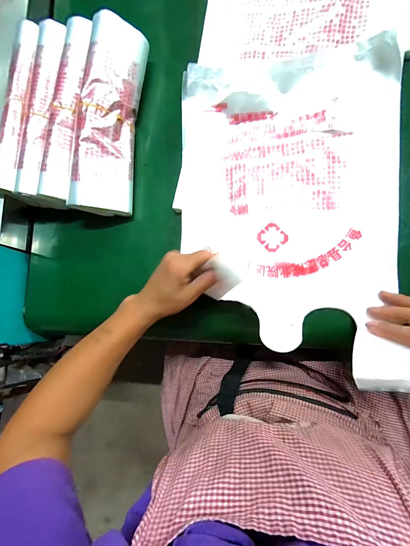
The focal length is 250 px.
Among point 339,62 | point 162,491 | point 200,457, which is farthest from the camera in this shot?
point 339,62

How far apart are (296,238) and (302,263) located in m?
0.037

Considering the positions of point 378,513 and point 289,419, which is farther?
point 289,419

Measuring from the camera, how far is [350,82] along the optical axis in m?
0.354

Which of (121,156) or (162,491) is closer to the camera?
(162,491)

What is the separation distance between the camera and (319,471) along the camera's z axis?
20.9 cm

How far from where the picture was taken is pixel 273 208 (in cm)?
37.0

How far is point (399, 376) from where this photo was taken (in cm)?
24.3

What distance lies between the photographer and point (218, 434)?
0.845 feet

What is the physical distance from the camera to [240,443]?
0.238m

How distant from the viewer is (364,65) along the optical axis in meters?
0.349

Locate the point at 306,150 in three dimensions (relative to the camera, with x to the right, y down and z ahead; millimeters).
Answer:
(147, -175, 369)

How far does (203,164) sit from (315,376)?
412 mm

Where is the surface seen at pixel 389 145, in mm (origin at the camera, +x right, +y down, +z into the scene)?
(241, -166, 335)

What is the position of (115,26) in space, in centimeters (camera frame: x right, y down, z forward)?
(-13.9, -38.4, 40.6)

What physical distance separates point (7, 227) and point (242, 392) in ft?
1.608

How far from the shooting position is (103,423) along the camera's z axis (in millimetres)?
1061

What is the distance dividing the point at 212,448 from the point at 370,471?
139mm

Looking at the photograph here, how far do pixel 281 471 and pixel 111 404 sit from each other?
107.2 cm

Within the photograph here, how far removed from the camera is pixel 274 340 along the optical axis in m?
0.339

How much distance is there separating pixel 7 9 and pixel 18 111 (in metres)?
0.200

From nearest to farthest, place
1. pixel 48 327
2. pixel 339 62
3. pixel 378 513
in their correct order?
1. pixel 378 513
2. pixel 339 62
3. pixel 48 327

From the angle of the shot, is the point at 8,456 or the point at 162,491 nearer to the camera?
the point at 162,491
